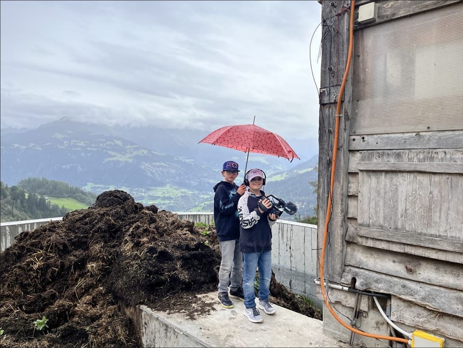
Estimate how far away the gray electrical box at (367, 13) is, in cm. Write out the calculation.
Edge pixels: (367, 3), (367, 22)
True span ≈ 18.0 cm
Span in the image = 22 - 3 = 19 px
Focal length ≈ 330 px
Distance = focal length * true span / span in the image = 330 * 18.0 / 19 = 312.6 cm
